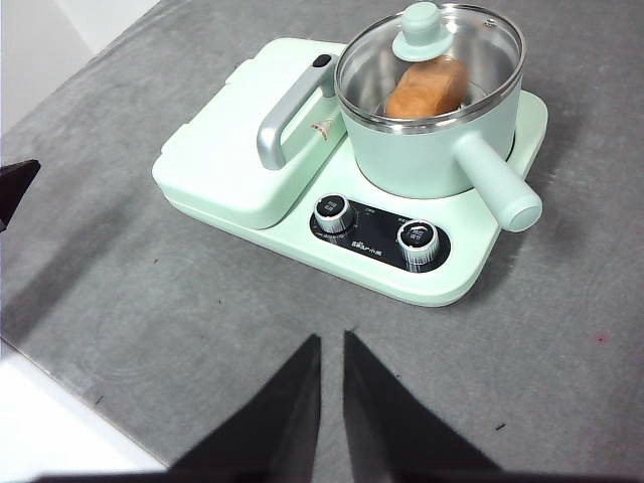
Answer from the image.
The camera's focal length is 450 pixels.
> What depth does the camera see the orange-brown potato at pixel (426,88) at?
37.5 centimeters.
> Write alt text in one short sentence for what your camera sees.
A mint-green cooking appliance with a lidded pot sits on a dark grey surface.
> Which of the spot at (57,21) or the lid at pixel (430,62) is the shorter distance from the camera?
The lid at pixel (430,62).
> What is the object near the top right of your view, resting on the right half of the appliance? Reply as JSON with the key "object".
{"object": "pot"}
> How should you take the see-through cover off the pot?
Grip its round knob and lift straight up.
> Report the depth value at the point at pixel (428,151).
36.4 centimeters.
